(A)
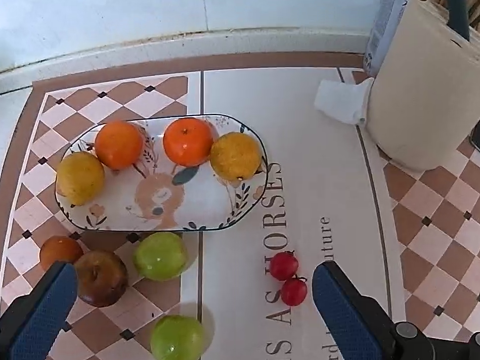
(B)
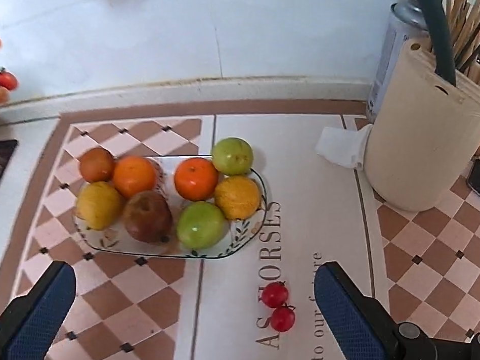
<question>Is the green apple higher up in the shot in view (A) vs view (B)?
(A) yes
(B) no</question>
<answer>(B) no</answer>
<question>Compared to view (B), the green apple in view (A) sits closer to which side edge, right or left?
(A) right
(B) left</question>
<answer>(B) left</answer>
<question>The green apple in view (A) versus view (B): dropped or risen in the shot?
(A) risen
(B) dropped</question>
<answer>(B) dropped</answer>
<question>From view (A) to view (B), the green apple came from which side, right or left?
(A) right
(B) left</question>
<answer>(B) left</answer>
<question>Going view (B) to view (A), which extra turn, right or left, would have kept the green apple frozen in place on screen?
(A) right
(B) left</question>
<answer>(B) left</answer>
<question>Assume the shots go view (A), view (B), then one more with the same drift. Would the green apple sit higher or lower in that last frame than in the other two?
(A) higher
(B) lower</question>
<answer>(A) higher</answer>
